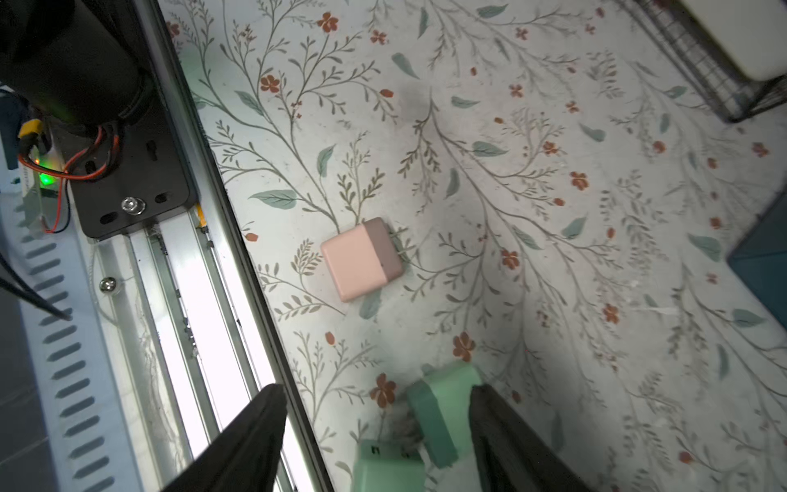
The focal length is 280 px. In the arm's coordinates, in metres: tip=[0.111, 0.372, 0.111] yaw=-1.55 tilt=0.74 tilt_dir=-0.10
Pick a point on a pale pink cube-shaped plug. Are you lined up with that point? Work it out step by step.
Pale pink cube-shaped plug: pixel (362, 258)
Where the gripper would land if lowered vertically: (370, 362)
Offset right in the picture ≈ -0.009 m
Offset up in the picture ≈ 0.063 m
Picture right, in the arm's axes = (cos(yaw), sin(yaw)) = (cos(-1.55), sin(-1.55)) = (0.021, -1.000)
Picture up, in the arm's axes = (-sin(yaw), cos(yaw)) = (1.000, 0.021)
Move = offset right × picture right + offset up × picture up = -0.009 × (0.021, -1.000) + 0.063 × (1.000, 0.021) = (0.063, 0.010) m
New position = tip + move = (0.111, 0.372) + (0.063, 0.010) = (0.174, 0.382) m
Distance to move = √(0.063² + 0.010²) = 0.064 m
Lined up (within 0.02 m)? 0.064 ≥ 0.02, so no
